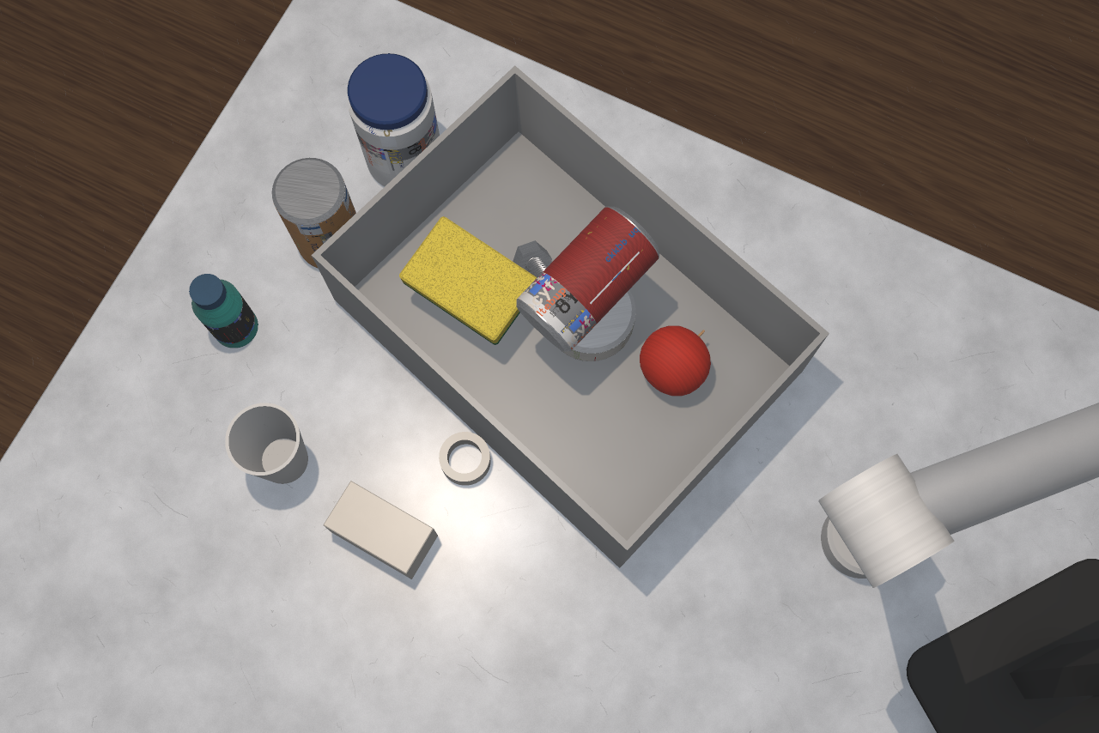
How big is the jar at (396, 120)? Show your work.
Real size ≈ 10.2 cm
Opposite edges: (375, 56), (410, 161)
Size in the image = √((410 - 375)² + (161 - 56)²) = 111 px
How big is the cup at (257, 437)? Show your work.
Real size ≈ 7.3 cm
Opposite edges: (227, 427), (307, 454)
Size in the image = √((307 - 227)² + (454 - 427)²) = 84 px
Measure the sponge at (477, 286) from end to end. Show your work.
Real size ≈ 11.2 cm
Opposite edges: (419, 247), (518, 313)
Size in the image = √((518 - 419)² + (313 - 247)²) = 119 px
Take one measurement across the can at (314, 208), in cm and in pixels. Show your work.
Real size ≈ 6.3 cm
Opposite edges: (285, 225), (347, 191)
Size in the image = √((347 - 285)² + (225 - 191)²) = 71 px
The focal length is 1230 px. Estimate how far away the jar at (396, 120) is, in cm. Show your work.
Depth = focal length × real size / size in the image = 1230 × 10.2 / 111 = 113.0 cm
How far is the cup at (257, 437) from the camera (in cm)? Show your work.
Depth = focal length × real size / size in the image = 1230 × 7.3 / 84 = 106.9 cm
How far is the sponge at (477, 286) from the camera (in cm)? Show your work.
Depth = focal length × real size / size in the image = 1230 × 11.2 / 119 = 115.8 cm
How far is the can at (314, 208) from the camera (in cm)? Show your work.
Depth = focal length × real size / size in the image = 1230 × 6.3 / 71 = 109.1 cm
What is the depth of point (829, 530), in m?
1.109
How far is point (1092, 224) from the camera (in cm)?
199.1
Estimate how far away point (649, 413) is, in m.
1.171
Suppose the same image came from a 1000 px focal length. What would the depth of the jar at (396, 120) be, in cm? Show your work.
Depth = focal length × real size / size in the image = 1000 × 10.2 / 111 = 91.9 cm
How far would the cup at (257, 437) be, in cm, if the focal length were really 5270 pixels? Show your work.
Depth = focal length × real size / size in the image = 5270 × 7.3 / 84 = 458.0 cm
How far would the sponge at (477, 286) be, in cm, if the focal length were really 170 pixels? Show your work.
Depth = focal length × real size / size in the image = 170 × 11.2 / 119 = 16.0 cm
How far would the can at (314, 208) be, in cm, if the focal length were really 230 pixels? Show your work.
Depth = focal length × real size / size in the image = 230 × 6.3 / 71 = 20.4 cm
